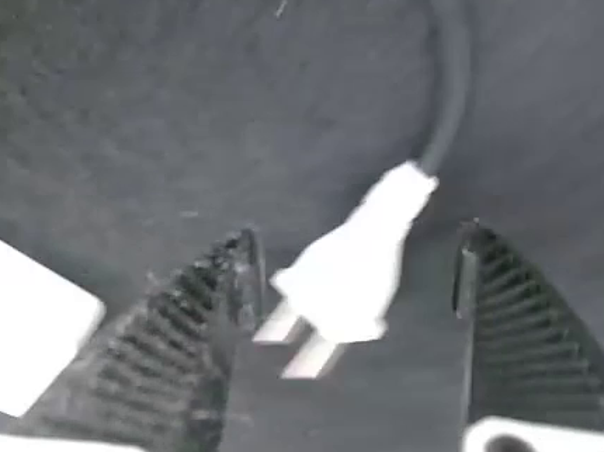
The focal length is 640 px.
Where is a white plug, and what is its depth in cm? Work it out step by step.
Position in the image: (349, 278)
Edge pixels: (322, 236), (387, 308)
Size in the image = √((387 - 322)² + (308 - 236)²) = 97 px
Actual size ≈ 2.2 cm
Distance from the camera = focal length · actual size / size in the image = 640 · 2.2 / 97 = 14.5 cm
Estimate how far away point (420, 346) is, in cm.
16.1
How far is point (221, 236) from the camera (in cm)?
15.0
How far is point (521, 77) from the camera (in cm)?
13.1
